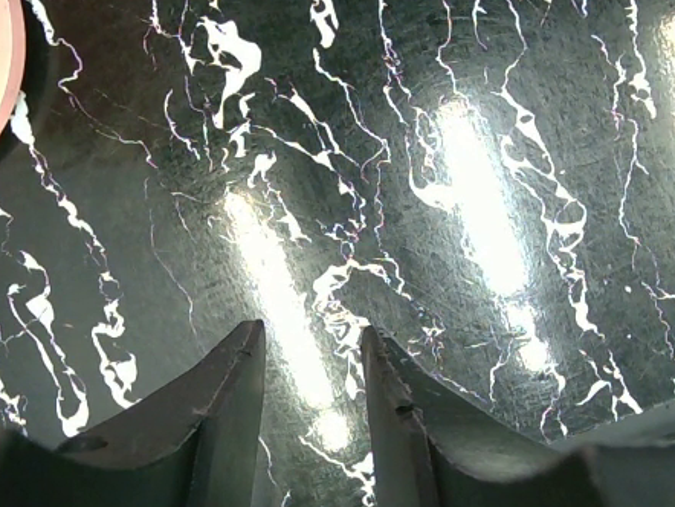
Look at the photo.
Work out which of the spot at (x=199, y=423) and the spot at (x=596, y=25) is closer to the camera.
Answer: spot at (x=199, y=423)
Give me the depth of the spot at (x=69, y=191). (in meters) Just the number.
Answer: 0.336
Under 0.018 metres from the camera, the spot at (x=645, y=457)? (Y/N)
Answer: N
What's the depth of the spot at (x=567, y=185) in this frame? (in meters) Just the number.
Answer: 0.347
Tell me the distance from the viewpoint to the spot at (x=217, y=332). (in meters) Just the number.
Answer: 0.356
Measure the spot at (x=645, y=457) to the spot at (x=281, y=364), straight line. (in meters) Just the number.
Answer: 0.336
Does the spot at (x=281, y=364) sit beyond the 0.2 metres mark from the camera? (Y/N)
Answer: Y
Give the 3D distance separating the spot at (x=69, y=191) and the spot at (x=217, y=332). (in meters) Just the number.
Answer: 0.118
